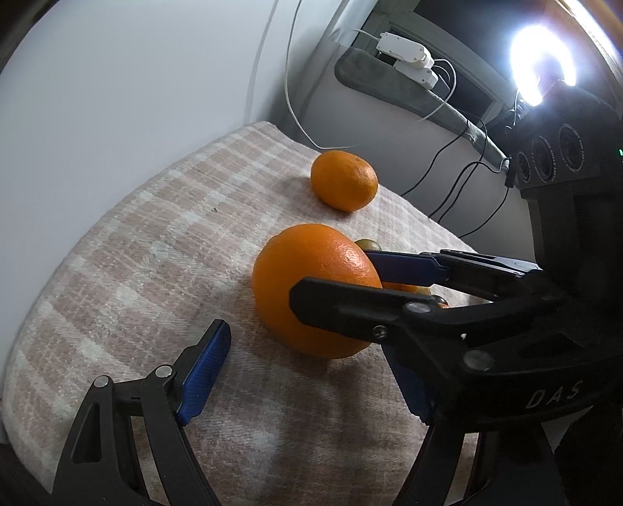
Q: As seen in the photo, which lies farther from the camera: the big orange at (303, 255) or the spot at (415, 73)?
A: spot at (415, 73)
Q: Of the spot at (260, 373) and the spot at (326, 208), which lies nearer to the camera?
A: spot at (260, 373)
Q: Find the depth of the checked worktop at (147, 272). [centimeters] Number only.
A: 12.1
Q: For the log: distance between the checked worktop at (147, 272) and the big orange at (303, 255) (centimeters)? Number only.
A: 9.6
